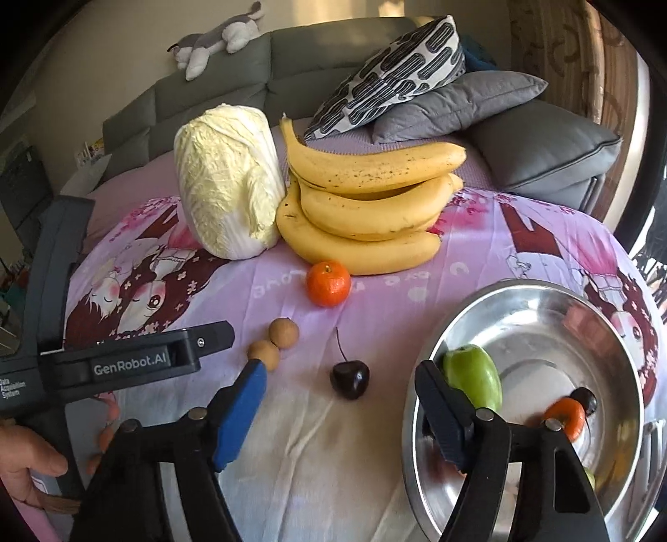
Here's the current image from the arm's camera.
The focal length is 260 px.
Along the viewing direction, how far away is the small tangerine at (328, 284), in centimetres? 21.1 cm
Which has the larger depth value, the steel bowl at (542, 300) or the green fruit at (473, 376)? the steel bowl
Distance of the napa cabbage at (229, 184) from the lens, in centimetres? 18.7 cm
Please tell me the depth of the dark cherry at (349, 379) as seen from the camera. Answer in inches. 6.6 in
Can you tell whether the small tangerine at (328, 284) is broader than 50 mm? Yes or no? no
